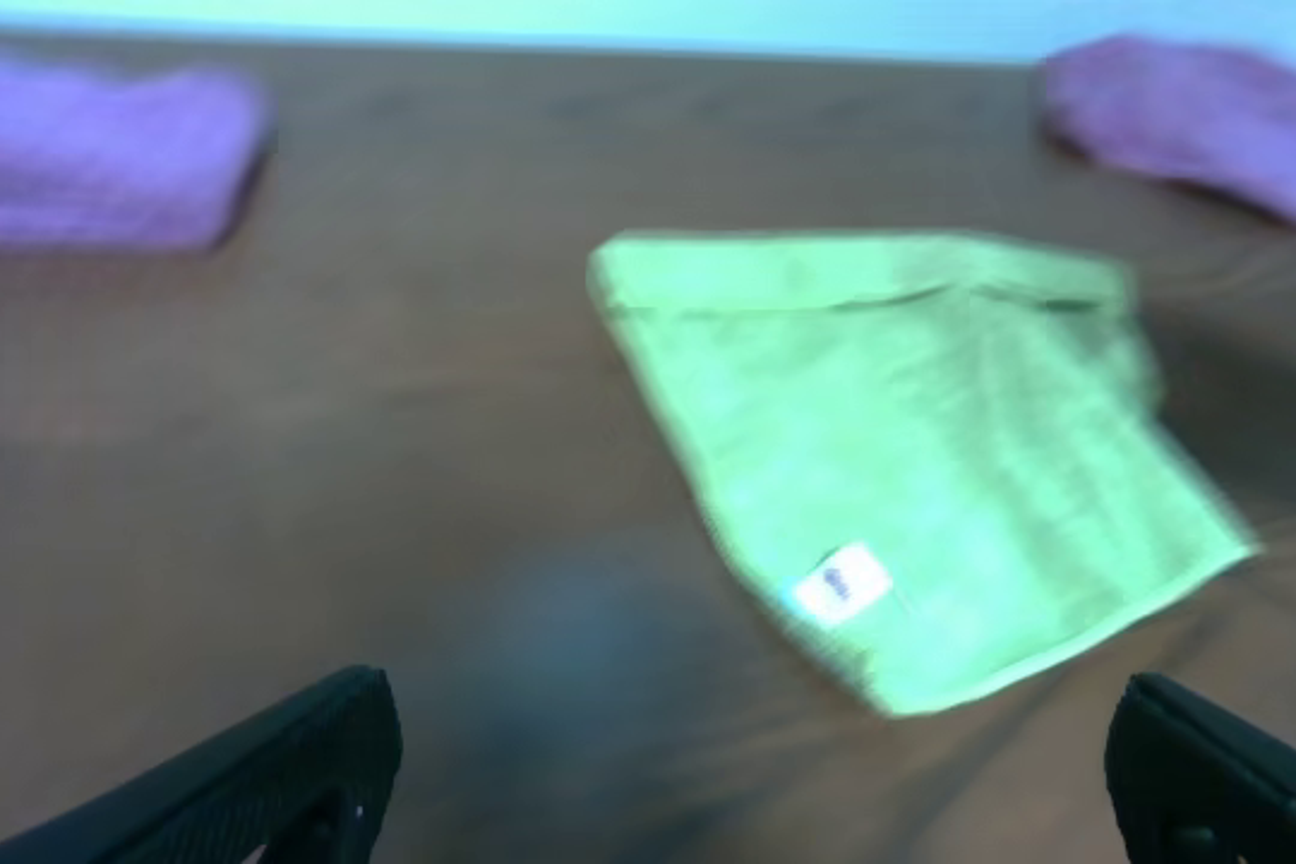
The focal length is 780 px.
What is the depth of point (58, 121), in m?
0.332
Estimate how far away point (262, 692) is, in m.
0.218
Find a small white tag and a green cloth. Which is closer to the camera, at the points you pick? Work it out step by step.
Small white tag: pixel (848, 584), depth ≈ 27.8 cm
Green cloth: pixel (896, 380), depth ≈ 36.1 cm
Comparison: 27.8 < 36.1
Answer: small white tag
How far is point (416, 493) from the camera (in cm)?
27.4
